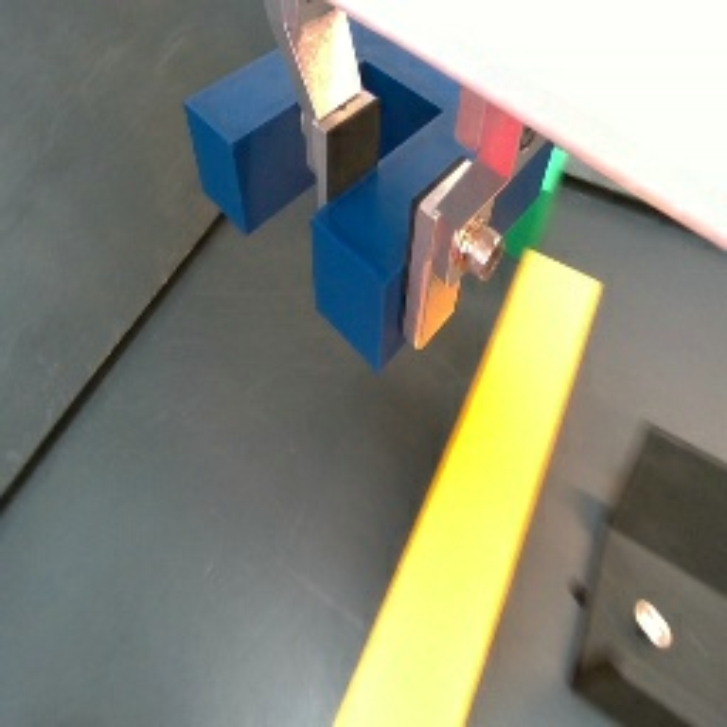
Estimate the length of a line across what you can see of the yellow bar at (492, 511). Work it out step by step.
Physical size ~ 3.9 cm
Endpoints: (433, 487), (527, 525)
Size in the image = sqrt((527 - 433)**2 + (525 - 487)**2) = 101 px
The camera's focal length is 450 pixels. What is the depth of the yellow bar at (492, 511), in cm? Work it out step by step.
Distance = focal length * physical size / size in the image = 450 * 3.9 / 101 = 17.4 cm
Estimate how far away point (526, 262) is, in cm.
23.6
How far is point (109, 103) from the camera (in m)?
0.268
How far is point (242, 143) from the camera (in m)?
0.167
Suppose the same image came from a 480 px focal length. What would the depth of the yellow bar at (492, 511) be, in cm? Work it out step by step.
Distance = focal length * physical size / size in the image = 480 * 3.9 / 101 = 18.5 cm
